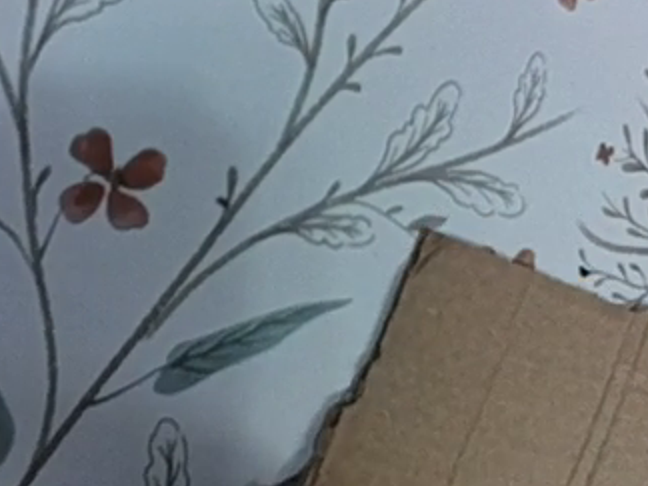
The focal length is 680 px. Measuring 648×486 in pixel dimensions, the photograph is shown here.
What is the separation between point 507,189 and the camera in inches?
4.19

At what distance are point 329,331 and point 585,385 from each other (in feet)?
0.159

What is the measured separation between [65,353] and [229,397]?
0.079 ft

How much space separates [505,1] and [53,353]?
0.087 metres

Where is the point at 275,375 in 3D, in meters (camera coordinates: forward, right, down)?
(0.097, -0.007, 0.019)

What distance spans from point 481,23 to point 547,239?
0.037 meters

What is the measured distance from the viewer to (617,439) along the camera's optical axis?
0.117m

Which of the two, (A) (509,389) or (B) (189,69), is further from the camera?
(A) (509,389)

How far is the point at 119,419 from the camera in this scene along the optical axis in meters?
0.091

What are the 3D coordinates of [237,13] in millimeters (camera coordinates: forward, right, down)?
(89, -12, -31)

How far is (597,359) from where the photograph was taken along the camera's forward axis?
113 mm

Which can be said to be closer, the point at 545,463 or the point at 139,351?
the point at 139,351

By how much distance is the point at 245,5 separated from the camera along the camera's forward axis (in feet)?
0.292

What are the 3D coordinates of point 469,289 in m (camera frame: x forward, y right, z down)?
(0.105, 0.023, 0.007)

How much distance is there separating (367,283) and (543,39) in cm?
5.0

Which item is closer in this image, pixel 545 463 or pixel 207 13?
pixel 207 13

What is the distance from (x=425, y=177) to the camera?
101mm

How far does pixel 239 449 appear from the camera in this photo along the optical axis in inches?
3.82

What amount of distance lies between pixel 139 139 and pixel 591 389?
0.086 meters

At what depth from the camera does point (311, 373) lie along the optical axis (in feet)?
0.325

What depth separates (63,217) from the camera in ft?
0.278
